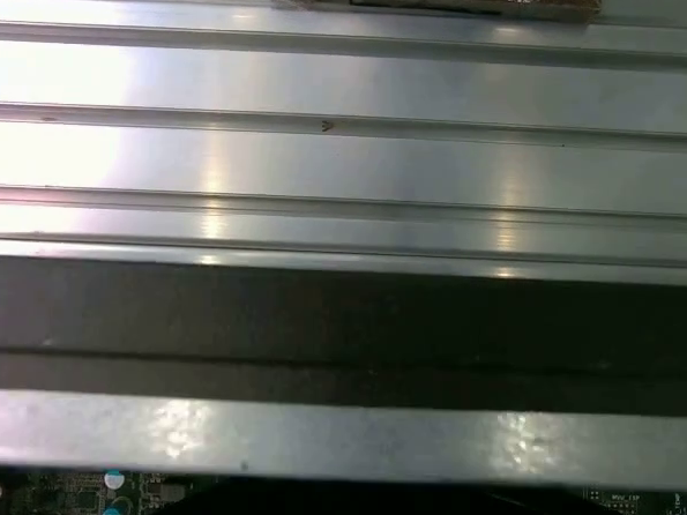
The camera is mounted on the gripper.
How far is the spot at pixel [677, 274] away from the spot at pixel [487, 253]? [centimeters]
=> 9.2 centimeters.
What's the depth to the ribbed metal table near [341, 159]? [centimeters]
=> 22.2 centimeters.
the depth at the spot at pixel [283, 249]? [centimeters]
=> 22.1 centimeters.
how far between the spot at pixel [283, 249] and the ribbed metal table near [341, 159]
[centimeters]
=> 5.2 centimeters.
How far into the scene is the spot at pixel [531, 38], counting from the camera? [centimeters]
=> 22.5 centimeters.
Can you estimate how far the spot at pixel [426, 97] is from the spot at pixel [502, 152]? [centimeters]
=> 4.6 centimeters.
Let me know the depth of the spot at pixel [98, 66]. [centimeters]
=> 21.9 centimeters.
